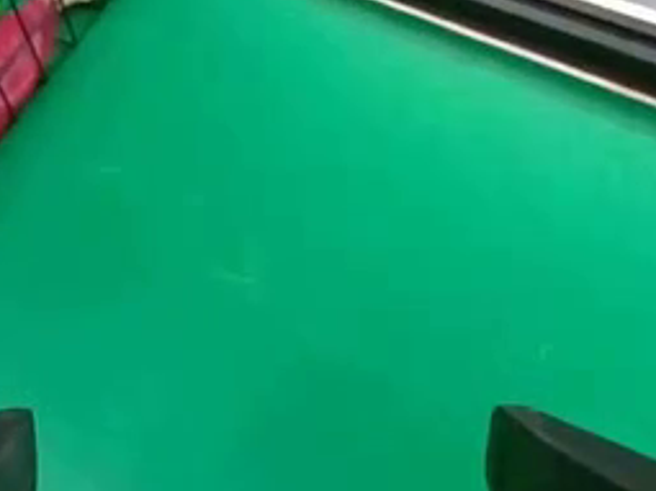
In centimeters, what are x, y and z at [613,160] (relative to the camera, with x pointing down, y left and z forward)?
(-3.5, -11.6, 37.4)

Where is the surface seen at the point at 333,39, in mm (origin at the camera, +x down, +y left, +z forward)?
(-103, 0, 434)

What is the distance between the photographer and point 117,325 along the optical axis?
367 mm

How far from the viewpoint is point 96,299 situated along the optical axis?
376mm

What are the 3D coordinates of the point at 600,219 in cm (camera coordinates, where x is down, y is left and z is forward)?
(-1.0, -10.8, 36.1)

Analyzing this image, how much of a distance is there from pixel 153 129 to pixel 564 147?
0.194 meters

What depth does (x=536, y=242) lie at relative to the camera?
1.178 feet

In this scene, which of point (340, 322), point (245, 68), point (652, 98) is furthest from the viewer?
point (245, 68)

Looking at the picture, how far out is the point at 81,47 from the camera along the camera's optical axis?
1.521 ft

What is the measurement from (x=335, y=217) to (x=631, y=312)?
0.125m

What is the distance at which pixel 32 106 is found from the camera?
0.447m

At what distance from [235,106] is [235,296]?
108 mm

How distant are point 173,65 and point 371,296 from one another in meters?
0.177

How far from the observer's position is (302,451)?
1.069 feet

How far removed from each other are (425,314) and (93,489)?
0.153m

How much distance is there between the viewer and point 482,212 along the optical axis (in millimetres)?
370

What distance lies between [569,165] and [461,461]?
0.138m

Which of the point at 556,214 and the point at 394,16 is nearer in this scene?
the point at 556,214

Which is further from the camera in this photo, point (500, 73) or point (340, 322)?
point (500, 73)

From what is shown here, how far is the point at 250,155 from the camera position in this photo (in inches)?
15.93

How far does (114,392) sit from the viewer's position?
0.350m

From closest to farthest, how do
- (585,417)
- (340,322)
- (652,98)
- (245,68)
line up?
(585,417)
(340,322)
(652,98)
(245,68)

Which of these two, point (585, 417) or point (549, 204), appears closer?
point (585, 417)
